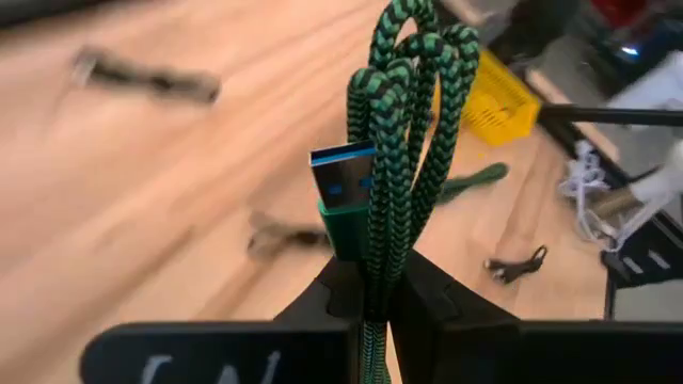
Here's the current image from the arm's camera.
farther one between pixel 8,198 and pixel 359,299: pixel 8,198
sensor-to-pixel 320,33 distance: 495 mm
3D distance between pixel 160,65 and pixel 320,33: 231 mm
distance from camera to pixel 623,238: 601 mm
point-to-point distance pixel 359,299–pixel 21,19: 419 mm
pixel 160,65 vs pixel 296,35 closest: pixel 160,65
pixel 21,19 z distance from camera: 309 mm
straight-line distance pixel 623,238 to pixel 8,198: 821 mm
